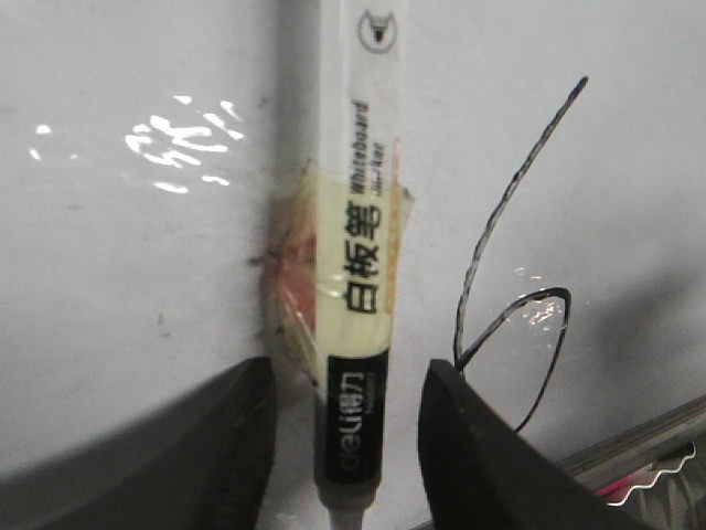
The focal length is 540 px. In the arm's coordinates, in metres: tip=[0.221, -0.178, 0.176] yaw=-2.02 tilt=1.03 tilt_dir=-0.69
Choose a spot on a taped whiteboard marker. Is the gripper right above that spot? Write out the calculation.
Taped whiteboard marker: pixel (359, 277)
Spot straight below the gripper: (351, 397)
Gap right in the picture ≈ -0.011 m
Gap up in the picture ≈ 0.013 m
Picture right, in the arm's axes = (cos(yaw), sin(yaw)) = (cos(-2.02), sin(-2.02)) = (-0.434, -0.901)
Picture up, in the arm's axes = (-sin(yaw), cos(yaw)) = (0.901, -0.434)
Move = gap right × picture right + gap up × picture up = -0.011 × (-0.434, -0.901) + 0.013 × (0.901, -0.434) = (0.016, 0.004) m
New position = tip + move = (0.221, -0.178) + (0.016, 0.004) = (0.237, -0.174) m
Length of the move = √(0.016² + 0.004²) = 0.016 m
Lined up (within 0.02 m)? 0.016 < 0.02, so yes
